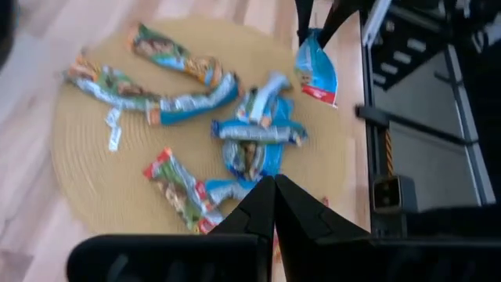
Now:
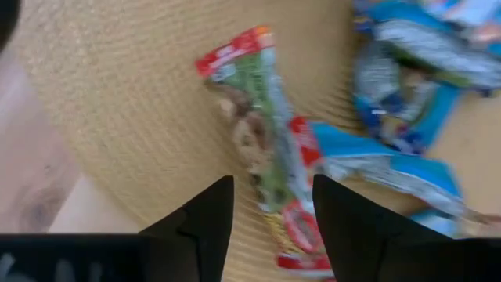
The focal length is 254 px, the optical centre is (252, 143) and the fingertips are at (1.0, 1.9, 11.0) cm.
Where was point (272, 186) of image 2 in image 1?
[190, 214]
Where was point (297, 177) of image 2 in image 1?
[202, 207]
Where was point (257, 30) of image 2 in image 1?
[165, 150]
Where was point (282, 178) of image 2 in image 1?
[193, 209]
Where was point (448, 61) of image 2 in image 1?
[258, 136]
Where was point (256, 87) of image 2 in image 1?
[170, 173]
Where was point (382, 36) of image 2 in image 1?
[222, 135]
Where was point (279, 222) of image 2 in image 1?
[199, 233]
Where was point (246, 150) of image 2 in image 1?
[172, 201]
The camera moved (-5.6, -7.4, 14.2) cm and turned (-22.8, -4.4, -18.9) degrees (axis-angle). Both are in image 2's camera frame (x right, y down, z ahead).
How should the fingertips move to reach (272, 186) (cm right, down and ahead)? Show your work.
Same point in image 1: (190, 214)
Lens distortion: small
Without the rotation = (190, 214) rotated by (22.8, 4.4, 18.9) degrees = (208, 92)
Parallax in y = 92 − 186 = -94 px
Pixels from centre = 92 − 143 = -51 px
Depth = (focal length × move down − pixels from centre × move ahead) / parallax = (254 × (-7.4) − (-51) × 14.2) / (-94) = (-1879.6 − (-724.2)) / (-94) = -1155.4 / (-94) = 12.3 cm
Right of the camera = (x − centre x) × depth / focal length = (272 − 252) × 12.3 / 254 = 1.0 cm
Down from the camera = (y − centre y) × depth / focal length = (186 − 143) × 12.3 / 254 = 2.1 cm
From the fingertips = (right, down, depth) − fingertips = (1.0, 2.1, 12.3) − (1.0, 1.9, 11.0) = (0.0, 0.2, 1.3) cm
Between the fingers? maybe
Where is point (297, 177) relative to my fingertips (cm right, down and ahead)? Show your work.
Same point in image 1: (202, 207)
Lens distortion: small
Without the rotation = (202, 207) rotated by (22.8, 4.4, 18.9) degrees = (221, 90)
Parallax in y = 90 − 177 = -87 px
Pixels from centre = 90 − 143 = -53 px
Depth = (focal length × move down − pixels from centre × move ahead) / parallax = (254 × (-7.4) − (-53) × 14.2) / (-87) = (-1879.6 − (-752.6)) / (-87) = -1127 / (-87) = 13.0 cm
Right of the camera = (x − centre x) × depth / focal length = (297 − 252) × 13.0 / 254 = 2.3 cm
Down from the camera = (y − centre y) × depth / focal length = (177 − 143) × 13.0 / 254 = 1.7 cm
From the fingertips = (right, down, depth) − fingertips = (2.3, 1.7, 13.0) − (1.0, 1.9, 11.0) = (1.3, -0.2, 2.0) cm
Between the fingers? no
